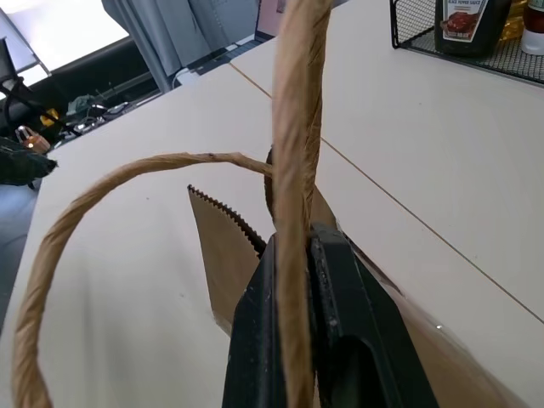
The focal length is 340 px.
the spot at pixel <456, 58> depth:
40 centimeters
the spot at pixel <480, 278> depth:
22 centimeters
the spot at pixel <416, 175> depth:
30 centimeters
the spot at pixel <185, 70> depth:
102 centimeters
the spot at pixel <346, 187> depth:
32 centimeters
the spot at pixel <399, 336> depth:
6 centimeters
